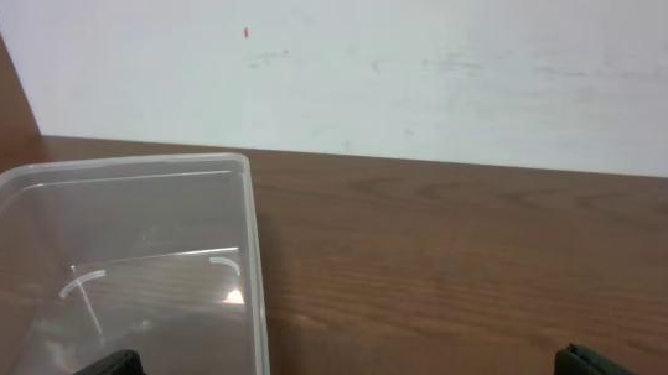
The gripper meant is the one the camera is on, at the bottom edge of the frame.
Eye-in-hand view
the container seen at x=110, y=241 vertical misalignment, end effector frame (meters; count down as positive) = 0.108
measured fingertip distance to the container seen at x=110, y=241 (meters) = 0.365
